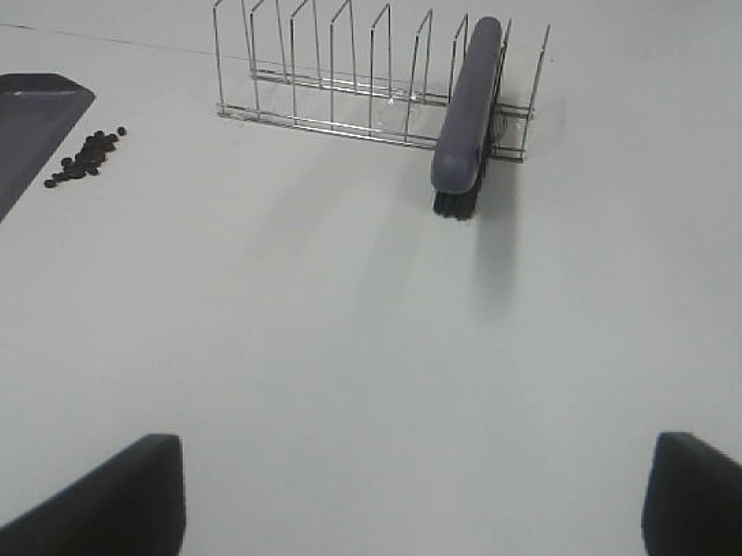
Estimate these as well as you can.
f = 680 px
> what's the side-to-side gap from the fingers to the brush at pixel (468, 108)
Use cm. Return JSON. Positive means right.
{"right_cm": 4.6}
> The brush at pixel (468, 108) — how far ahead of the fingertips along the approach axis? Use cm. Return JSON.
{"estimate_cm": 41.0}
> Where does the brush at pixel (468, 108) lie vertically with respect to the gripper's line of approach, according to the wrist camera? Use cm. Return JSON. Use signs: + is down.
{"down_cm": -2.8}
